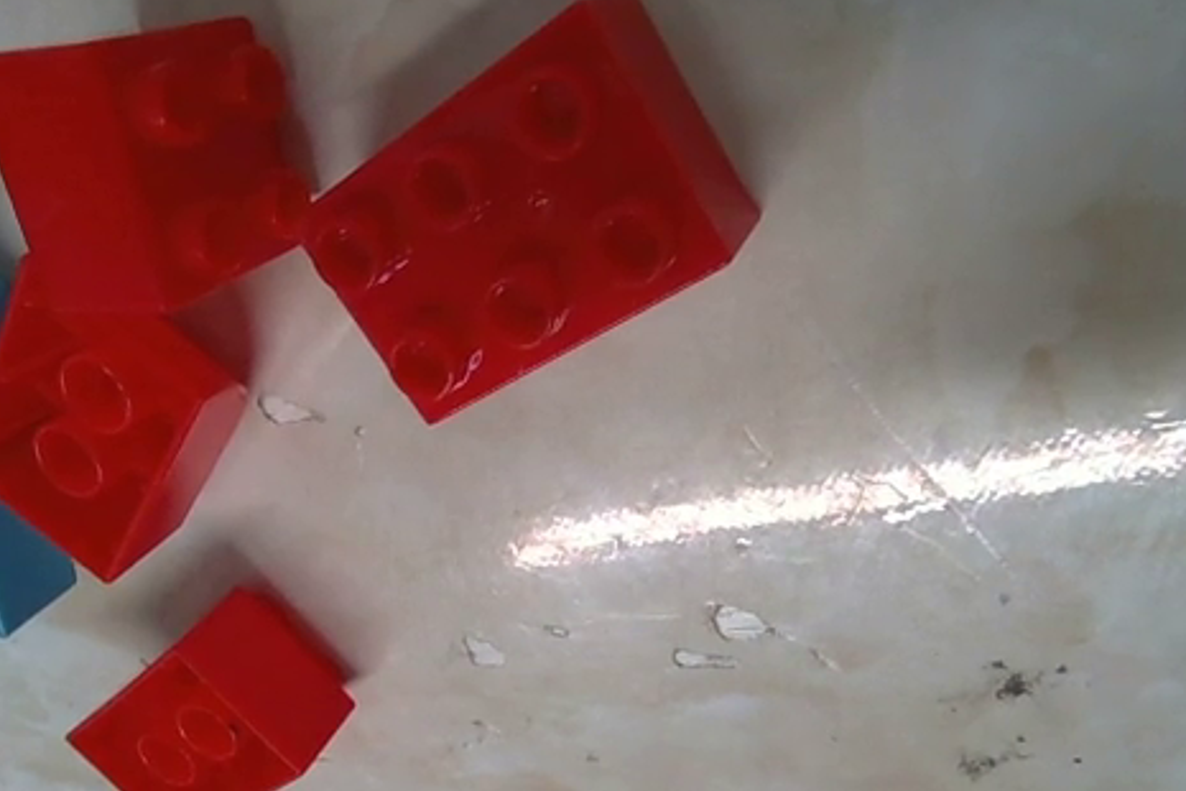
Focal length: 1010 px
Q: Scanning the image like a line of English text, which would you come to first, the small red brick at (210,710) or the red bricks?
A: the small red brick
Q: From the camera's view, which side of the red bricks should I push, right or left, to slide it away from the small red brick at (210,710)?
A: left
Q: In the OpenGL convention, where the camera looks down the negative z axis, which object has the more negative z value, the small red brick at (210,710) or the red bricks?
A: the small red brick
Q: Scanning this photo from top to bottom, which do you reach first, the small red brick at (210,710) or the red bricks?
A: the red bricks
